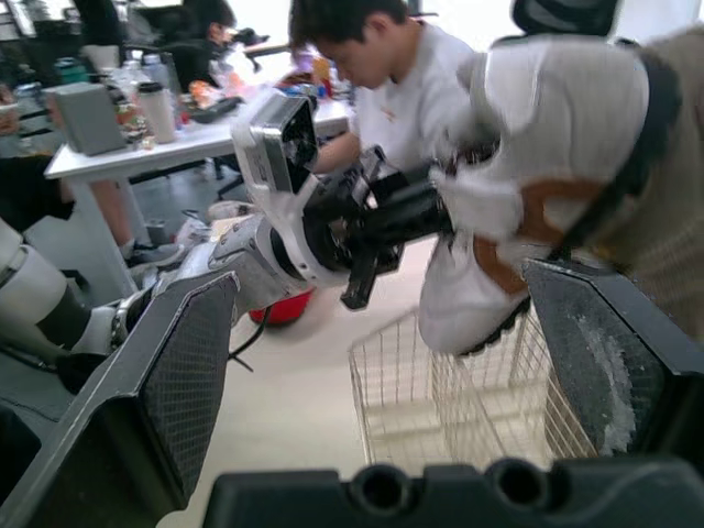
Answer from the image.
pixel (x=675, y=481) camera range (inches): 1.8
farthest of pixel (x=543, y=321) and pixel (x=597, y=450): pixel (x=543, y=321)
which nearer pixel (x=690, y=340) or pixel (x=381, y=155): pixel (x=690, y=340)
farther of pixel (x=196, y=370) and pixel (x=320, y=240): pixel (x=320, y=240)
